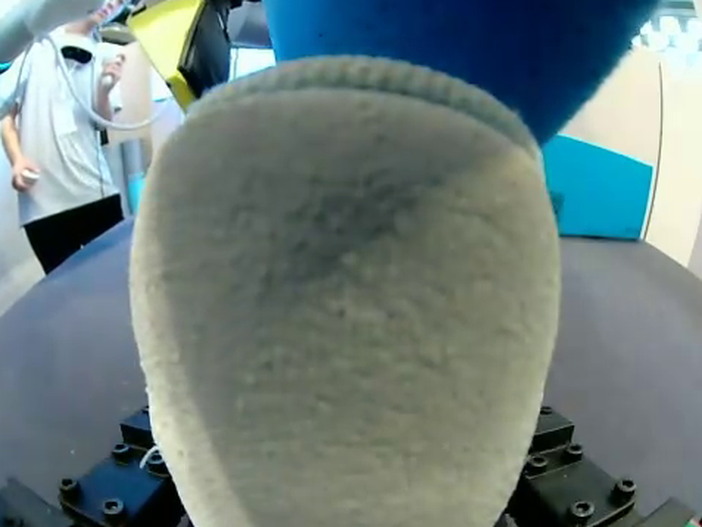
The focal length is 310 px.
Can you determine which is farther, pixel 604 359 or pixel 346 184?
pixel 604 359

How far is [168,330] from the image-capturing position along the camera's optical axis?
39 mm

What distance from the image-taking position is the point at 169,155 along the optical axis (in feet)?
0.121

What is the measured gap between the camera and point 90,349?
155mm

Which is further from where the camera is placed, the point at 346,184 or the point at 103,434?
the point at 103,434

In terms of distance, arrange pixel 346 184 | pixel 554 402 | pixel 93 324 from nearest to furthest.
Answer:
pixel 346 184
pixel 554 402
pixel 93 324

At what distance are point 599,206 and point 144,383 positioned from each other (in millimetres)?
556

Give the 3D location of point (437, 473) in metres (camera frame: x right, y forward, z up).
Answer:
(0.014, 0.039, -0.032)

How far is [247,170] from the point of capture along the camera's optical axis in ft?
0.118

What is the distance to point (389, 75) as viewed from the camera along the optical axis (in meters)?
0.035

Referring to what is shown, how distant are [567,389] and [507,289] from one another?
0.152m

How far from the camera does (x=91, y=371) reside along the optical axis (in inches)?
5.41

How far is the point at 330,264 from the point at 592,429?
0.164 m

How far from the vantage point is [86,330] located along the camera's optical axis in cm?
17.3

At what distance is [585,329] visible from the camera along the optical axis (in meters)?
0.179

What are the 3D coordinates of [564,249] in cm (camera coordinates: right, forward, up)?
(26.6, 32.2, 2.1)

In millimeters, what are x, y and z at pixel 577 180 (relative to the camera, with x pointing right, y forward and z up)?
(309, 331, 119)

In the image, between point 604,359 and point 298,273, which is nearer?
point 298,273

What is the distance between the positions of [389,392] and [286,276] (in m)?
0.020

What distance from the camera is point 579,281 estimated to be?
0.807 ft

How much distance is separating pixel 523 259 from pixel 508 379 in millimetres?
18

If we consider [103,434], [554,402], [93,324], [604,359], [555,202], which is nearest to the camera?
[103,434]

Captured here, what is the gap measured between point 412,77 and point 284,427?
51 millimetres
